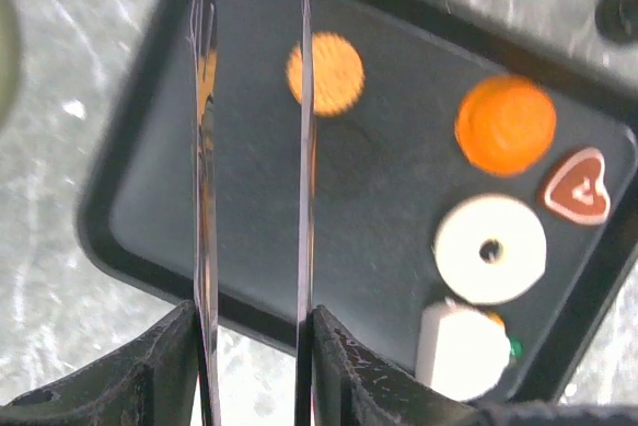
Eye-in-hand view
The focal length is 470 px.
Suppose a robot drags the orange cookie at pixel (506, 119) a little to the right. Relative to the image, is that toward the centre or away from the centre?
away from the centre
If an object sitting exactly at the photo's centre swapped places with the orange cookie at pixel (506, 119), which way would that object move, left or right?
right
